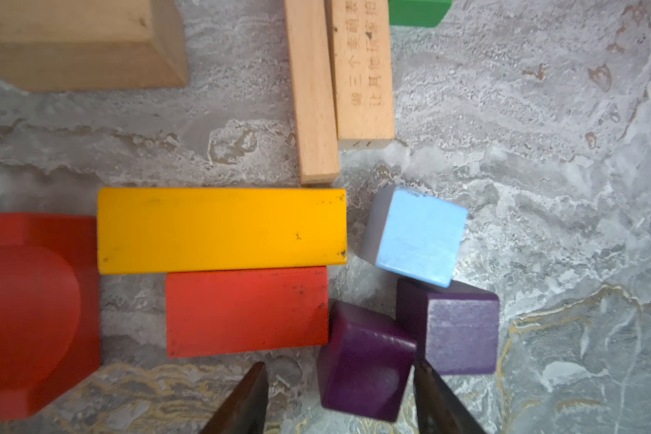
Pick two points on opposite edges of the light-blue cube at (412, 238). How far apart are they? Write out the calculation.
Physical size ≈ 2.9 cm
Edges: (402, 274), (425, 195)
Size in the image = √((425 - 402)² + (274 - 195)²) = 82 px
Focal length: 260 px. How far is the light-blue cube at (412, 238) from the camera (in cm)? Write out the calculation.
Depth = focal length · physical size / size in the image = 260 · 2.9 / 82 = 9.2 cm
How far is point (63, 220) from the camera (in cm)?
8.9
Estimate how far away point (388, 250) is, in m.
0.093
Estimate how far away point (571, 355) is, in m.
0.141
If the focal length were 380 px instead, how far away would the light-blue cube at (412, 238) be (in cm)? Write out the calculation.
Depth = focal length · physical size / size in the image = 380 · 2.9 / 82 = 13.4 cm
